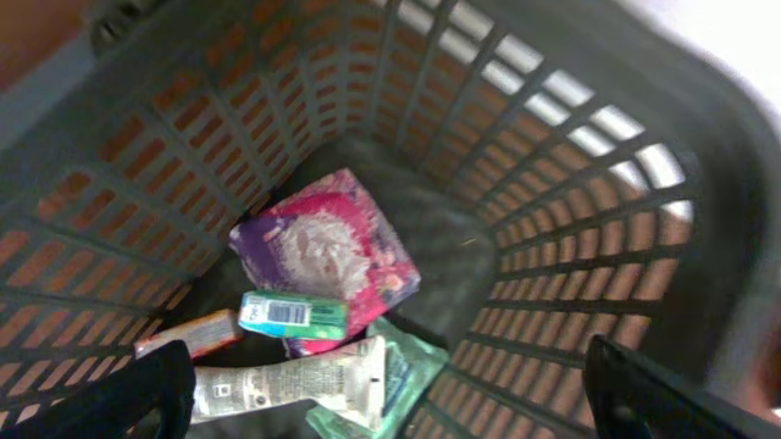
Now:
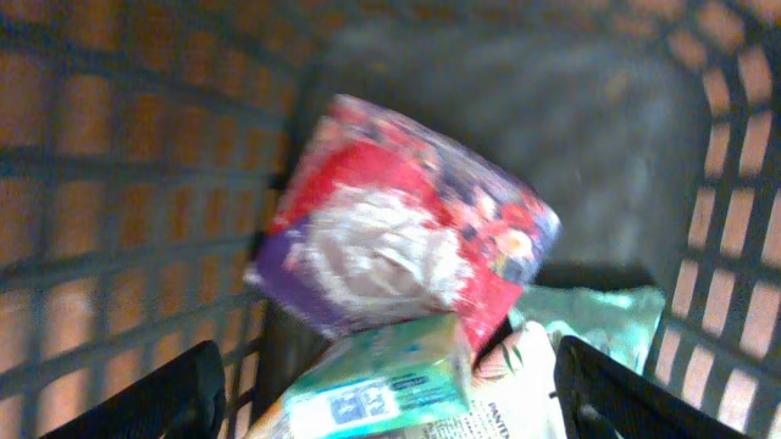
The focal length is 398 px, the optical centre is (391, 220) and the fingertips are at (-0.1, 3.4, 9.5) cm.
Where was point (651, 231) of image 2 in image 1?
[455, 322]
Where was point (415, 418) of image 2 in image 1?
[314, 332]
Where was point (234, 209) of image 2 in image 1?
[252, 191]
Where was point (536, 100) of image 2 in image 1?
[431, 228]
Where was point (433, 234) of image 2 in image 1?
[357, 257]
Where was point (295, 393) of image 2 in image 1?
[254, 295]
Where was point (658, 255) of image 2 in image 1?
[454, 336]
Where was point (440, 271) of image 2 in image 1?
[352, 277]
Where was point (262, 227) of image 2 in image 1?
[251, 211]
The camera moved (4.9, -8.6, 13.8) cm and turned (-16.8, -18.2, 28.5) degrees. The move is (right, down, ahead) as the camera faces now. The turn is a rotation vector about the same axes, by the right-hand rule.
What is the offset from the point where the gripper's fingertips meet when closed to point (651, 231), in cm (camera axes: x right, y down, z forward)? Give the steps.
In image 1: (455, 322)
Lens distortion: small
Without the rotation = (455, 322) rotated by (16.8, 18.2, -28.5) degrees = (607, 131)
Disparity in y = 131 - 231 = -100 px
Pixels from centre = 131 - 220 = -89 px
Depth = (focal length * move down - pixels from centre * move ahead) / disparity = (398 * (-8.6) - (-89) * 13.8) / (-100) = (-3422.8 - (-1228.2)) / (-100) = -2194.6 / (-100) = 21.9 cm
Right of the camera = (x - centre x) * depth / focal length = (651 - 391) * 21.9 / 398 = 14.3 cm
Down from the camera = (y - centre y) * depth / focal length = (231 - 220) * 21.9 / 398 = 0.6 cm
From the fingertips = (right, down, depth) - fingertips = (14.3, 0.6, 21.9) - (-0.1, 3.4, 9.5) = (14.4, -2.8, 12.4) cm
Would the fingertips close on that exact spot? no
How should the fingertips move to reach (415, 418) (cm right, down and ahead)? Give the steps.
In image 1: (314, 332)
Lens distortion: small
Without the rotation = (314, 332) rotated by (16.8, 18.2, -28.5) degrees = (470, 208)
Disparity in y = 208 - 418 = -210 px
Pixels from centre = 208 - 220 = -12 px
Depth = (focal length * move down - pixels from centre * move ahead) / disparity = (398 * (-8.6) - (-12) * 13.8) / (-210) = (-3422.8 - (-165.6)) / (-210) = -3257.2 / (-210) = 15.5 cm
Right of the camera = (x - centre x) * depth / focal length = (415 - 391) * 15.5 / 398 = 0.9 cm
Down from the camera = (y - centre y) * depth / focal length = (418 - 220) * 15.5 / 398 = 7.7 cm
From the fingertips = (right, down, depth) - fingertips = (0.9, 7.7, 15.5) - (-0.1, 3.4, 9.5) = (1.0, 4.3, 6.0) cm
Would the fingertips close on that exact spot? no
